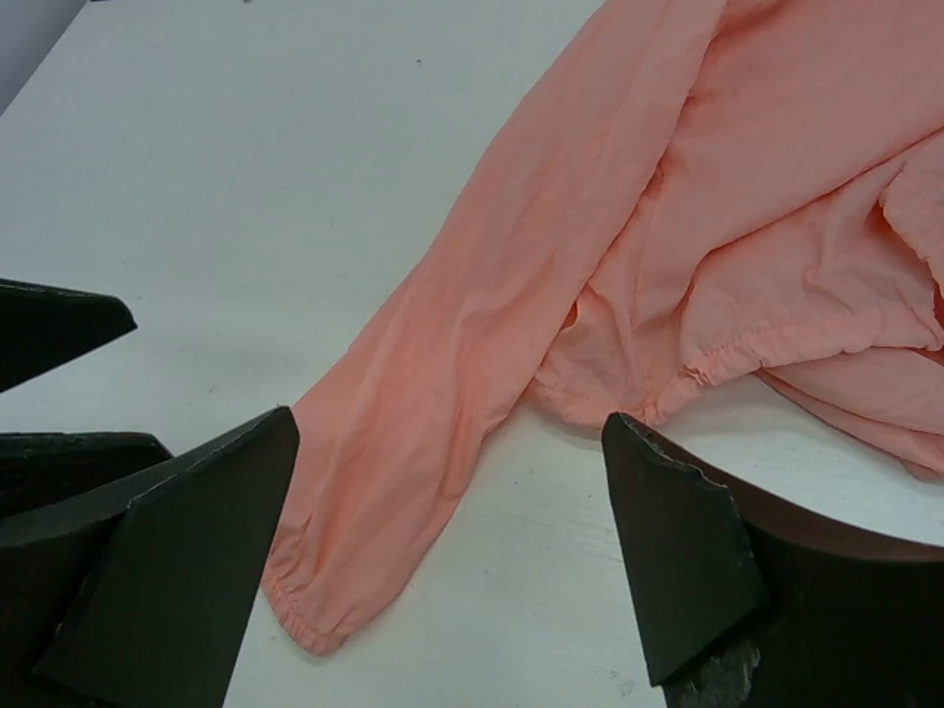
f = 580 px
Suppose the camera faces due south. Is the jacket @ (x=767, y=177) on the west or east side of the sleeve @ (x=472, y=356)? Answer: west
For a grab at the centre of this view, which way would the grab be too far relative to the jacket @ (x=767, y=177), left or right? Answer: left
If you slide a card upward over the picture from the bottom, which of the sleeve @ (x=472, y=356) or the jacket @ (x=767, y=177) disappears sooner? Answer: the sleeve
